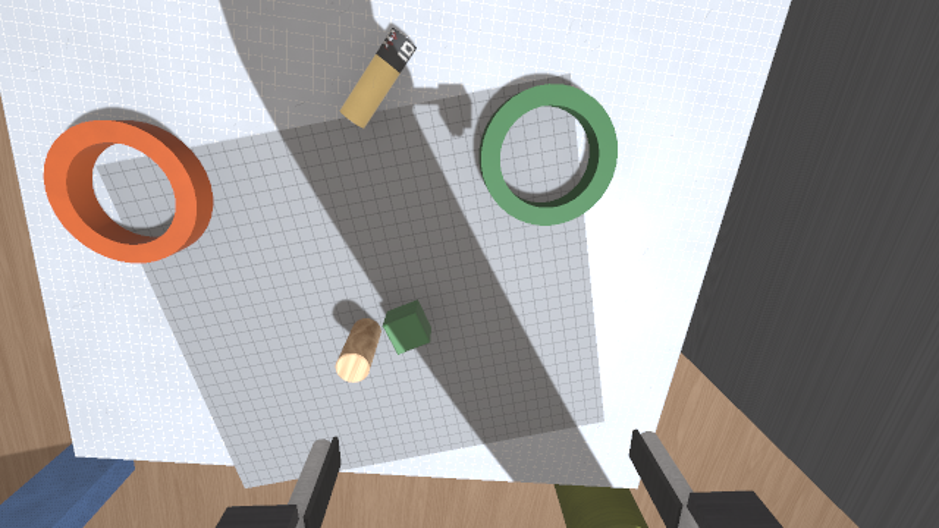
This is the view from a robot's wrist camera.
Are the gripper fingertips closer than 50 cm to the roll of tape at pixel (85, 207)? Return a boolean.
true
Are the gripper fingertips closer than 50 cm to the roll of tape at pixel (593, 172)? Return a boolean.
true
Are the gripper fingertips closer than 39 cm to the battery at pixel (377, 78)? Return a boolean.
true
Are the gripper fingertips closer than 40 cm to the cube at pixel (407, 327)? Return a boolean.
true
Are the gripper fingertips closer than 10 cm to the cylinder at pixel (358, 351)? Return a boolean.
false
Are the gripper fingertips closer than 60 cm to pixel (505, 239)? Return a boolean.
true
